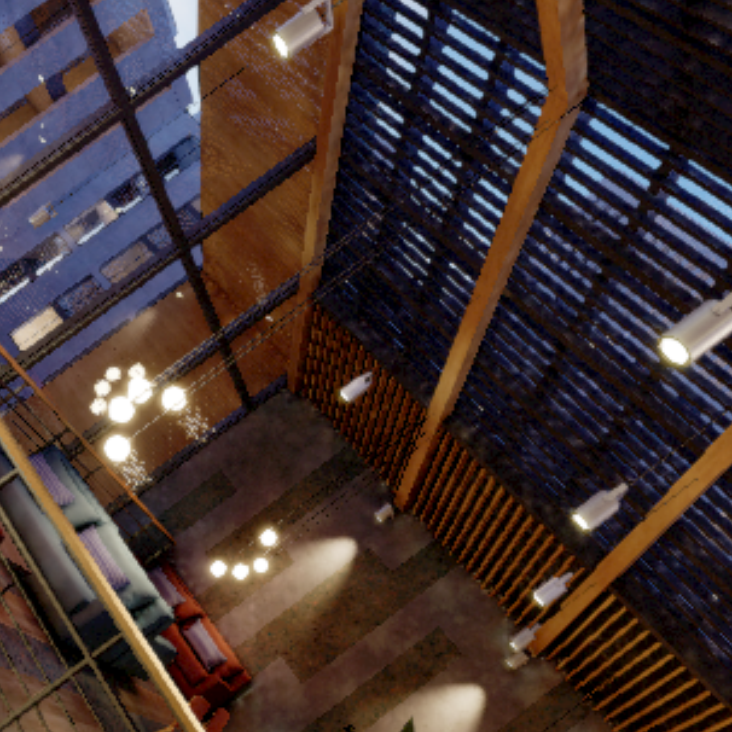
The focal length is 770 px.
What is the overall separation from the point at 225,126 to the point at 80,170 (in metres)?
18.7

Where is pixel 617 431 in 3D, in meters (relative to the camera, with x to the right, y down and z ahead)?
(2.36, 0.72, 8.17)

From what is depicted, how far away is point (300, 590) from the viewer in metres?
11.0

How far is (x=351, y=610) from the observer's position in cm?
1081

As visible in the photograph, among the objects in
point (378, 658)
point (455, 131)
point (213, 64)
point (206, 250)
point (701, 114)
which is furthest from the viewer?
point (206, 250)

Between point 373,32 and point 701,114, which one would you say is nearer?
point 701,114

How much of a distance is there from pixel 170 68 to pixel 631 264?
4.50m

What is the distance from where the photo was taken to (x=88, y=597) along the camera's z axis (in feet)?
19.9

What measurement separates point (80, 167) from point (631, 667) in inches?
994

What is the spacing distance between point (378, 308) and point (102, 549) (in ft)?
16.4

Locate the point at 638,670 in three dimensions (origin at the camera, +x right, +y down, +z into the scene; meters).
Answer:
(3.13, 3.63, 9.36)

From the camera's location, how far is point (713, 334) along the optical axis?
3434 millimetres

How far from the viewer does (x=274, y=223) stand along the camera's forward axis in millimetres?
11677

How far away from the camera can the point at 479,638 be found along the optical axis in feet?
34.5

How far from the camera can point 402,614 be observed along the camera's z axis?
10.7 m

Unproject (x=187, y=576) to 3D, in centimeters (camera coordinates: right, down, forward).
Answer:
(-273, 321, 1118)

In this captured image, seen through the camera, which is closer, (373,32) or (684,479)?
(684,479)

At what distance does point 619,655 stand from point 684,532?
2.14 metres

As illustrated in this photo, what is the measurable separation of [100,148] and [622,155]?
24794 millimetres

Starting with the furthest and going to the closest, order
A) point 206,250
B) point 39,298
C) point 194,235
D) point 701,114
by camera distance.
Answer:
1. point 39,298
2. point 206,250
3. point 194,235
4. point 701,114

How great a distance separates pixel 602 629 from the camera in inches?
364

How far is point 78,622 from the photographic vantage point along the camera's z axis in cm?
587

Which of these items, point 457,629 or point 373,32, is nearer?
point 373,32
